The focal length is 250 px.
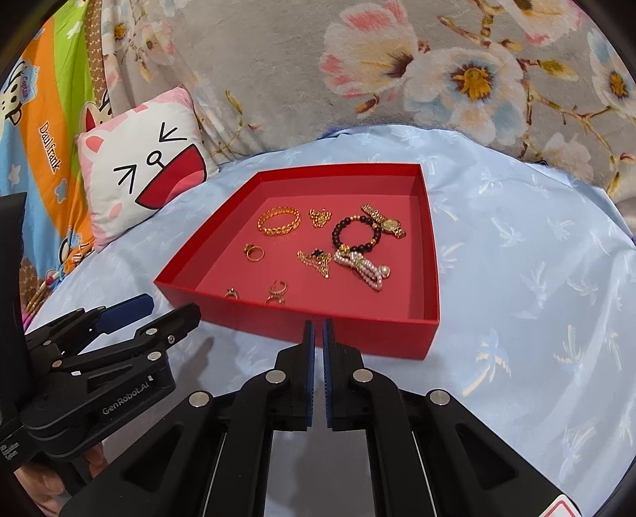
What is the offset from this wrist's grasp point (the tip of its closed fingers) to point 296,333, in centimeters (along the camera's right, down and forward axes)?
(-1.8, 1.1, 4.5)

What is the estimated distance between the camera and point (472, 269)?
206 millimetres

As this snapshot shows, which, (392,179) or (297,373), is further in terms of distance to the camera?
(392,179)

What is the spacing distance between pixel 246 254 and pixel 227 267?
2.7 centimetres

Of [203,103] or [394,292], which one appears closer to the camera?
[394,292]

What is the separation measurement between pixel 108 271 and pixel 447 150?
0.628 m

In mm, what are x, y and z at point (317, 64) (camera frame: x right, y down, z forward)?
(-3, -360, 326)

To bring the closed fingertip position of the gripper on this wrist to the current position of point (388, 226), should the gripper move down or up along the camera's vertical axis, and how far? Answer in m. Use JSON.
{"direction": "up", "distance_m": 0.083}

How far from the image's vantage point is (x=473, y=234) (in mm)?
236

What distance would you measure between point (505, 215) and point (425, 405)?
285 mm

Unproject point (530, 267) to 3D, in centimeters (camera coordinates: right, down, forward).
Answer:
(21.9, 0.0, 18.5)

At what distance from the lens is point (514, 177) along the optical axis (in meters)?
0.260

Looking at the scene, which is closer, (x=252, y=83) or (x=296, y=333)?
(x=296, y=333)

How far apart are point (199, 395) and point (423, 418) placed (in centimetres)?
7.2

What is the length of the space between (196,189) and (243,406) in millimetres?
500

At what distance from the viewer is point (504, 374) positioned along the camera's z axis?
0.427 ft

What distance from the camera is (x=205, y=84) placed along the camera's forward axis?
41.8cm

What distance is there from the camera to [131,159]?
0.395 meters

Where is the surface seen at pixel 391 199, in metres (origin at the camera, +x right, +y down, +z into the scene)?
(0.098, -0.092, 0.316)

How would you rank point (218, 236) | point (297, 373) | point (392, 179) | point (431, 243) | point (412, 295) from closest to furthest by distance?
point (297, 373) < point (431, 243) < point (412, 295) < point (218, 236) < point (392, 179)

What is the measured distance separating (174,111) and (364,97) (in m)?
0.465

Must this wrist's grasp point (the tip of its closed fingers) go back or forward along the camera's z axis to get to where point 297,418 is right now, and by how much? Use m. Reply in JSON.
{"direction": "back", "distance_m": 0.064}

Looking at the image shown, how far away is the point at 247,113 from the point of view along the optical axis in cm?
45.5

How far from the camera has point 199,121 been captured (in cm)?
54.8

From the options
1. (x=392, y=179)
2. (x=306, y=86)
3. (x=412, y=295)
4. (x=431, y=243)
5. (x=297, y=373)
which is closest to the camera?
(x=297, y=373)

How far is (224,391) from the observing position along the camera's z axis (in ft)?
0.537

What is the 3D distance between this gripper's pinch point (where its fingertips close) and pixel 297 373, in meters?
0.047
